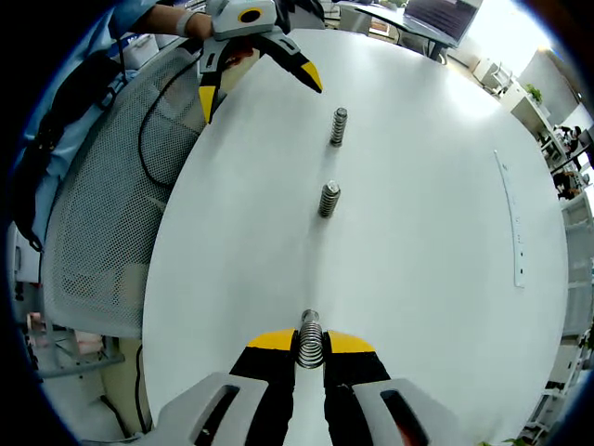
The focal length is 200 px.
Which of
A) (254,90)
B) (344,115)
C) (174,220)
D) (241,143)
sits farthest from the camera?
(254,90)

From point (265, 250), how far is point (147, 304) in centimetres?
18.5

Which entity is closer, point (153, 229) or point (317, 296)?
point (317, 296)

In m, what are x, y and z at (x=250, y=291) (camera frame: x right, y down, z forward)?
(-0.058, 0.057, 0.195)

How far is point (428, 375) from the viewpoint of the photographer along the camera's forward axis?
6.59 inches

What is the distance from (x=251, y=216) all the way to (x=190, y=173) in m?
0.119

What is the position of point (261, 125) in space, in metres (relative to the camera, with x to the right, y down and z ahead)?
(-0.064, -0.161, 0.247)

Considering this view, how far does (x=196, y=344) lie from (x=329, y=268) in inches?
7.07

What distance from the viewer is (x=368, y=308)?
0.192 meters

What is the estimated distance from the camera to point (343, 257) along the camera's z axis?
8.03 inches

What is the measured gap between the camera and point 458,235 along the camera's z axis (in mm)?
210

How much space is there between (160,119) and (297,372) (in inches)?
15.53

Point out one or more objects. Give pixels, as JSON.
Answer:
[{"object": "mesh chair", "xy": [122, 231]}]

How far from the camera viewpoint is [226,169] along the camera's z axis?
9.04 inches

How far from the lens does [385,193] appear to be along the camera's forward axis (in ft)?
0.729

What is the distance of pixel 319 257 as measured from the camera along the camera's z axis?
20.4cm

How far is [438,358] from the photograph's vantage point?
173mm

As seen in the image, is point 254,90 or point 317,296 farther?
point 254,90
